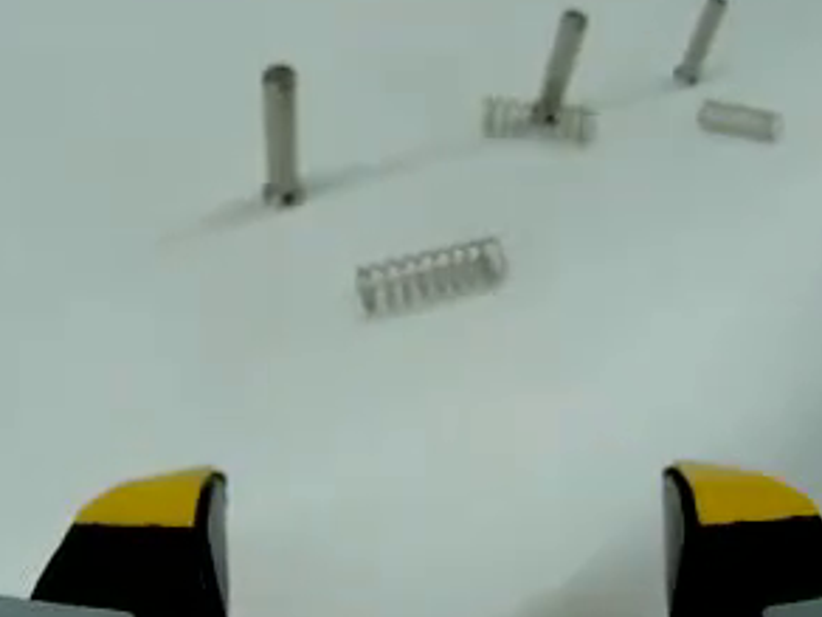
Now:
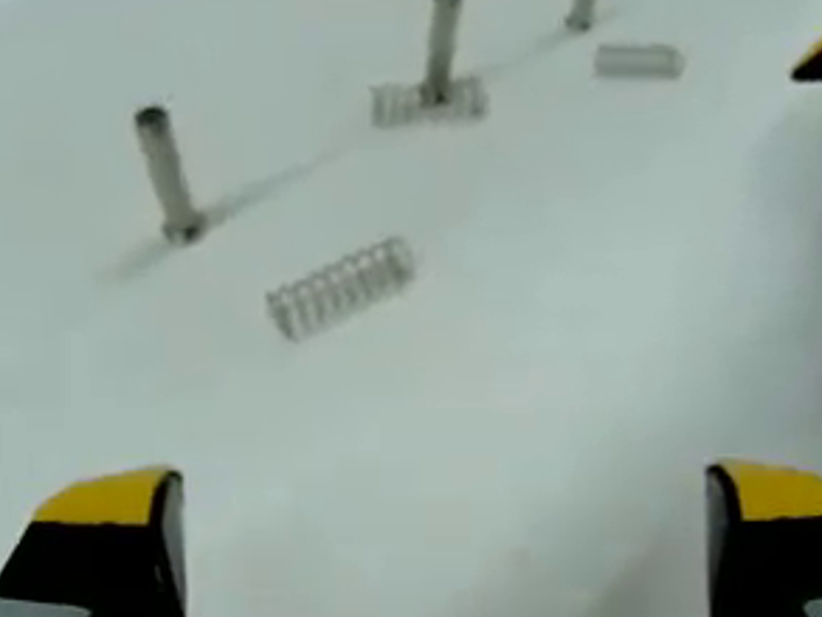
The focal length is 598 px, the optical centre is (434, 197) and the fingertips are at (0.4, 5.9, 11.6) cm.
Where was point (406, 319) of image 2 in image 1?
[490, 322]
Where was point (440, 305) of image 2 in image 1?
[526, 314]
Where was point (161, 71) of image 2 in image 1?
[278, 41]
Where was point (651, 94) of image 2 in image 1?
[749, 154]
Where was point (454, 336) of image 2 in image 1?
[533, 343]
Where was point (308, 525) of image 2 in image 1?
[362, 520]
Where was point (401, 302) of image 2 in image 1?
[489, 303]
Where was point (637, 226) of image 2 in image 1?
[719, 273]
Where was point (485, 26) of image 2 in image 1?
[600, 61]
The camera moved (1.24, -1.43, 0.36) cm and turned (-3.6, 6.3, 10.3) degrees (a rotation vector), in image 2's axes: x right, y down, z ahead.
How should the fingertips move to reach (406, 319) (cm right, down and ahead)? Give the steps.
In image 1: (490, 322)
Lens distortion: small
Without the rotation = (490, 322) rotated by (3.6, -6.3, -10.3) degrees = (442, 277)
Disparity in y = 277 − 319 = -42 px
Pixels from centre = 277 − 197 = 80 px
Depth = (focal length × move down − pixels from centre × move ahead) ÷ disparity = (598 × (-1.43) − 80 × 0.36) ÷ (-42) = (-855.14 − 28.8) ÷ (-42) = -883.94 ÷ (-42) = 21.0 cm
Right of the camera = (x − centre x) × depth ÷ focal length = (406 − 434) × 21.0 ÷ 598 = -1.0 cm
Down from the camera = (y − centre y) × depth ÷ focal length = (319 − 197) × 21.0 ÷ 598 = 4.3 cm
Offset = (right, down, depth) − fingertips = (-1.0, 4.3, 21.0) − (0.4, 5.9, 11.6) = (-1.4, -1.6, 9.4) cm
Between the fingers? no
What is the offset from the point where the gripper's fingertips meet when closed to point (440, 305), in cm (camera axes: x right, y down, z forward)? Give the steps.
In image 1: (526, 314)
Lens distortion: small
Without the rotation = (526, 314) rotated by (3.6, -6.3, -10.3) degrees = (475, 262)
Disparity in y = 262 − 305 = -43 px
Pixels from centre = 262 − 197 = 65 px
Depth = (focal length × move down − pixels from centre × move ahead) ÷ disparity = (598 × (-1.43) − 65 × 0.36) ÷ (-43) = (-855.14 − 23.4) ÷ (-43) = -878.54 ÷ (-43) = 20.4 cm
Right of the camera = (x − centre x) × depth ÷ focal length = (440 − 434) × 20.4 ÷ 598 = 0.2 cm
Down from the camera = (y − centre y) × depth ÷ focal length = (305 − 197) × 20.4 ÷ 598 = 3.7 cm
Offset = (right, down, depth) − fingertips = (0.2, 3.7, 20.4) − (0.4, 5.9, 11.6) = (-0.2, -2.2, 8.8) cm
Between the fingers? no
